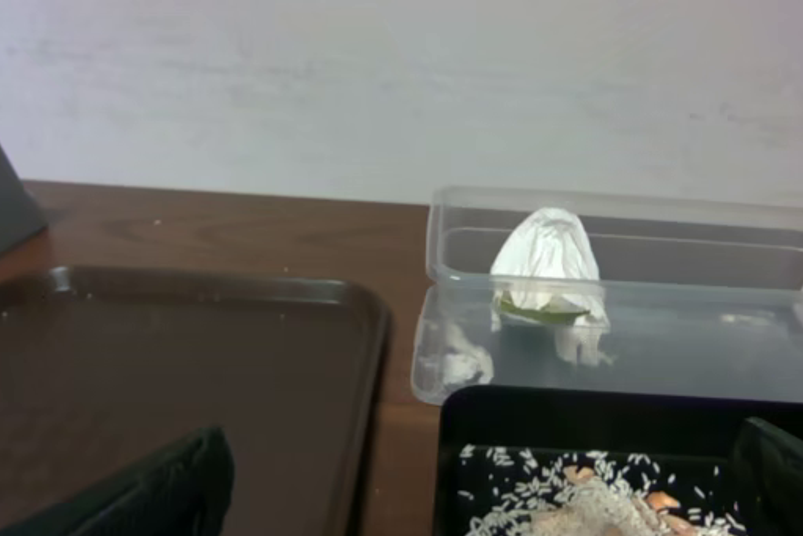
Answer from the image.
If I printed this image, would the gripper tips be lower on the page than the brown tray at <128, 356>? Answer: Yes.
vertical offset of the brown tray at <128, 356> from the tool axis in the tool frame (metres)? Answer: 0.119 m down.
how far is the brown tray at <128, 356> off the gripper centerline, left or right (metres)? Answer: 0.236 m left.
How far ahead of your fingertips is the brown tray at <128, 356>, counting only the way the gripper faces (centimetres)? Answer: About 22.0 cm.
